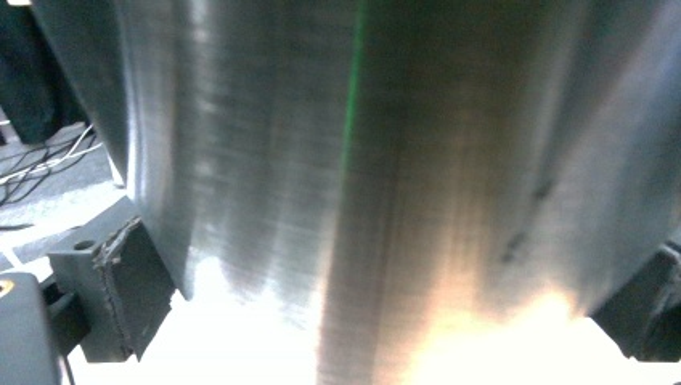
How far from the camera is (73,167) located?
5.132 feet

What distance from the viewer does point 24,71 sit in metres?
1.449

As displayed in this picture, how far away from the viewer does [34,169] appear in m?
1.525

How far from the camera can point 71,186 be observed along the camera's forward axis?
1.470 metres

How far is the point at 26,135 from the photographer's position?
1.591 meters

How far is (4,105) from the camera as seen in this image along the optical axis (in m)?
1.501

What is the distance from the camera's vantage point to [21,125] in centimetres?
156.3

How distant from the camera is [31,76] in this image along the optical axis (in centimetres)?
146.5

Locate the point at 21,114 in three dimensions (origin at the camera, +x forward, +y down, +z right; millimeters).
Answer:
(1539, -348, -1418)

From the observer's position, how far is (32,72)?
4.796ft
